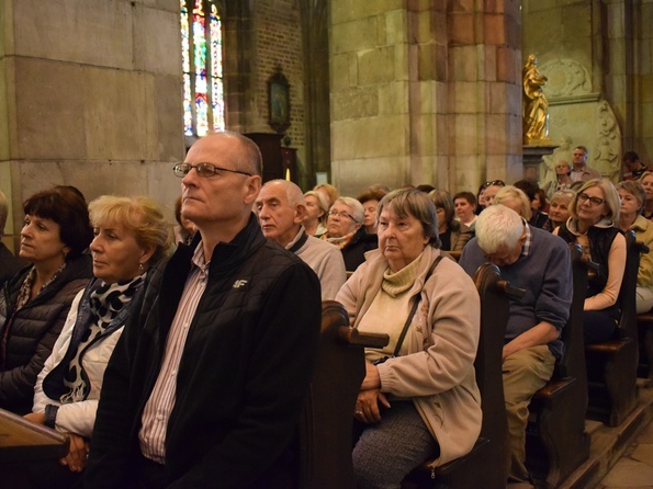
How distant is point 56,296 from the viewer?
3022mm

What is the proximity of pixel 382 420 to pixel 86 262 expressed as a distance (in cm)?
135

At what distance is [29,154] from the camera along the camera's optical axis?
15.0 ft

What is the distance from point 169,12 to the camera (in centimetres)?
533

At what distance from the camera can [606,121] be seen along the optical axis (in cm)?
1396

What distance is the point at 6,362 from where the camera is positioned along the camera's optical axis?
9.98 feet

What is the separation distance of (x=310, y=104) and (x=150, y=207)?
1813cm

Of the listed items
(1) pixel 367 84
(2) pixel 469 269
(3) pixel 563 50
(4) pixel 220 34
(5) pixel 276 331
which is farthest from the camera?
(4) pixel 220 34

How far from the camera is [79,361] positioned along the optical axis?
2.67 metres

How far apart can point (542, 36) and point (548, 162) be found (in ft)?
7.76

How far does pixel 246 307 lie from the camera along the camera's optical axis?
1904 millimetres

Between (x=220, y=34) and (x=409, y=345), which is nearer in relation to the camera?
(x=409, y=345)

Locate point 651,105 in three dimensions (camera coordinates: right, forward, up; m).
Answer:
(5.92, 14.26, 2.53)

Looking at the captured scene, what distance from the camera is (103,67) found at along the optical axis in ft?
16.3

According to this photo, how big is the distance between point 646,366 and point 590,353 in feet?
4.43

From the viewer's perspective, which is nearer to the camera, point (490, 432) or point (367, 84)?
point (490, 432)

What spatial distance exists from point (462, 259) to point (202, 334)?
222cm

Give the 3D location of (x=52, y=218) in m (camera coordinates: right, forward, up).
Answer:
(-1.11, 3.15, 0.10)

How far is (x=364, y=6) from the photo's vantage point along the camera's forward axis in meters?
8.90

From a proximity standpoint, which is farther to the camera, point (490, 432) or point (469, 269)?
point (469, 269)

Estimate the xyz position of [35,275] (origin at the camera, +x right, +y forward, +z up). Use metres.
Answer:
(-1.21, 3.23, -0.13)

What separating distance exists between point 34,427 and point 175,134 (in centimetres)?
397

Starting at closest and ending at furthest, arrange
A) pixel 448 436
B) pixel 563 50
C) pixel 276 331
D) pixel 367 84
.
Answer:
pixel 276 331
pixel 448 436
pixel 367 84
pixel 563 50
